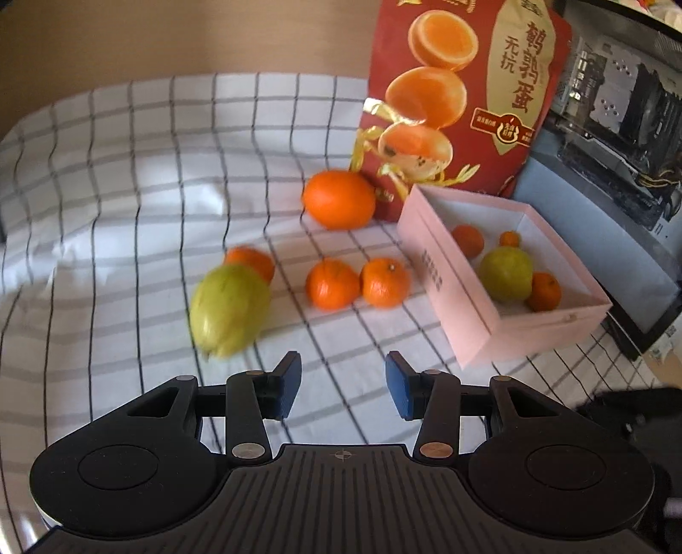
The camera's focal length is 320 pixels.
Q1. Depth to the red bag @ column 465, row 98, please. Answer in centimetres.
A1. About 29 cm

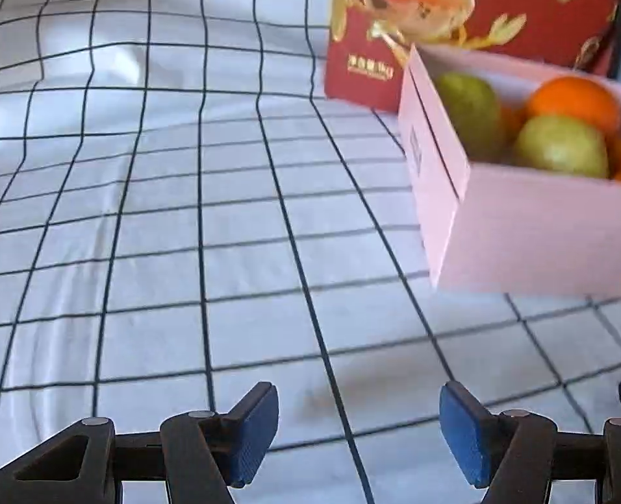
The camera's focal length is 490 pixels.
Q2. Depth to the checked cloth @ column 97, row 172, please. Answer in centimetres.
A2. About 30 cm

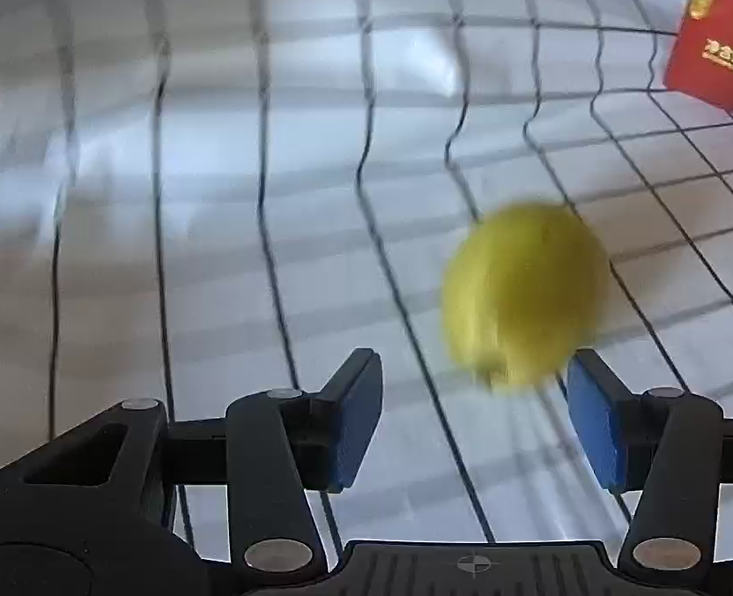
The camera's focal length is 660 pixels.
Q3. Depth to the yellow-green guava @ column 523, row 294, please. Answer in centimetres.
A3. About 20 cm

